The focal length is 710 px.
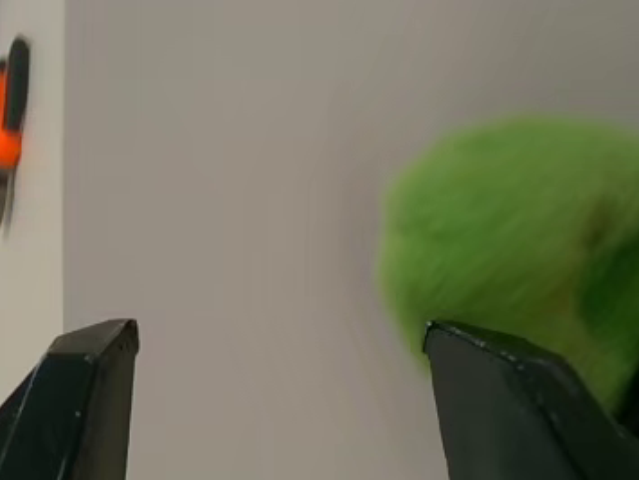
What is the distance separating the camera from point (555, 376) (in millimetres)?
80

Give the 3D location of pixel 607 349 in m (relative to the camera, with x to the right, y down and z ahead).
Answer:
(0.056, 0.022, 0.146)

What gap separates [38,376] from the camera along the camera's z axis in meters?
0.071

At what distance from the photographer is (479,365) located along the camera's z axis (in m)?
0.089

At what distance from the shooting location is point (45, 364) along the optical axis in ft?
0.240

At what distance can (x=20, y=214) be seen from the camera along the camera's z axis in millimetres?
472

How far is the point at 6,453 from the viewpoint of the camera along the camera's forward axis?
0.062 metres

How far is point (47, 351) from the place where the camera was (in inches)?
2.99

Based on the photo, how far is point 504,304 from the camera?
14.2 centimetres

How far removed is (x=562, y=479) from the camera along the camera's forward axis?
0.069 m
